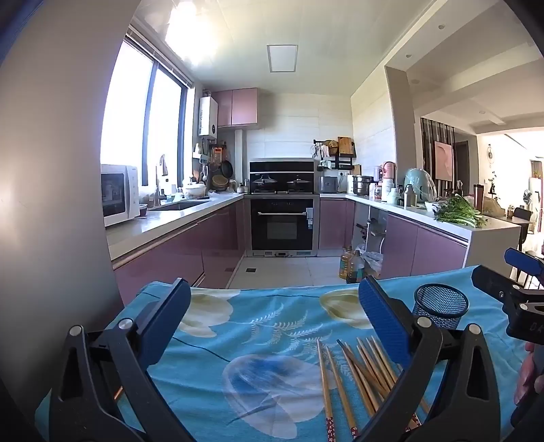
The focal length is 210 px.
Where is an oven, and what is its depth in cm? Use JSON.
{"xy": [282, 221], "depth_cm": 253.3}
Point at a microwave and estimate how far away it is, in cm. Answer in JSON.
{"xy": [119, 180], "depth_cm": 68.3}
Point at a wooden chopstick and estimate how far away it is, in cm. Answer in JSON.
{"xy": [333, 367], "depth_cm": 22.2}
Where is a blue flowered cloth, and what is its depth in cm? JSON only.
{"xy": [237, 372], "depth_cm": 21.8}
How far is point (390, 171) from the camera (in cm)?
171.8
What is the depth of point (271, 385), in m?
0.199
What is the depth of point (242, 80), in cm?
225.1
